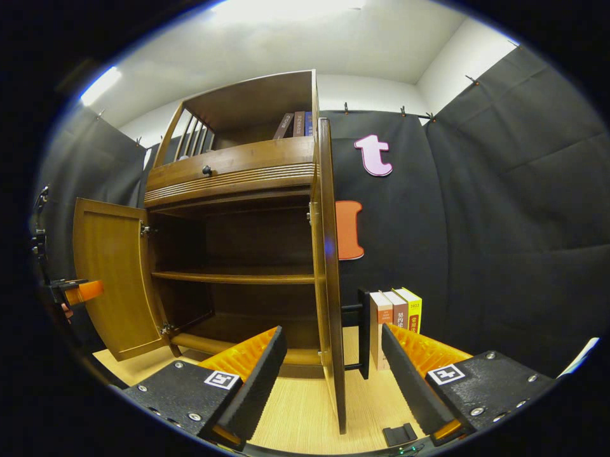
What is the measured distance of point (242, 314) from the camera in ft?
2.130

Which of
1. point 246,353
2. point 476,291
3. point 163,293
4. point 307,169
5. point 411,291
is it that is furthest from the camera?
point 411,291

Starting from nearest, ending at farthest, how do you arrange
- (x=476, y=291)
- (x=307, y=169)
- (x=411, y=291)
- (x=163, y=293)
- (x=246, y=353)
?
(x=246, y=353)
(x=307, y=169)
(x=163, y=293)
(x=476, y=291)
(x=411, y=291)

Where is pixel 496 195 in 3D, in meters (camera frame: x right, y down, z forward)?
(0.652, -0.141, 0.462)

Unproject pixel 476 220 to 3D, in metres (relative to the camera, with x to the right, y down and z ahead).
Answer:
(0.642, -0.040, 0.572)

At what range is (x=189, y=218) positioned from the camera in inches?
23.95

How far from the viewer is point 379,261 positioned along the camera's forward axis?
0.789m

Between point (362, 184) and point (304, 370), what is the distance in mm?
820

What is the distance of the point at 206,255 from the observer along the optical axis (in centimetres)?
69.2

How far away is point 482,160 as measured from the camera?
50.9 cm

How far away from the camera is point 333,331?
0.124 m

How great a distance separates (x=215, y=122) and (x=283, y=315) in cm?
93.7

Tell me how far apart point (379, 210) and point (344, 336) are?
0.601 metres

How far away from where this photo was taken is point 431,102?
116.9 cm

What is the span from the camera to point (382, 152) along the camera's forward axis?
85.2 centimetres

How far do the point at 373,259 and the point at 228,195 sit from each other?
62.8 cm

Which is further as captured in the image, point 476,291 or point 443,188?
point 443,188

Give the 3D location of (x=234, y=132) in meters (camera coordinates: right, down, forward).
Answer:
(-0.344, -0.506, 0.818)

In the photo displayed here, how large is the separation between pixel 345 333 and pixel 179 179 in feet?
2.669

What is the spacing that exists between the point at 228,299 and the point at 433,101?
6.835ft

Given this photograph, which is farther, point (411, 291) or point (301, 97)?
point (411, 291)

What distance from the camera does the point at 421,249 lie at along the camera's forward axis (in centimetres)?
74.9

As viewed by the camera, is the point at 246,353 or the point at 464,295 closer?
the point at 246,353
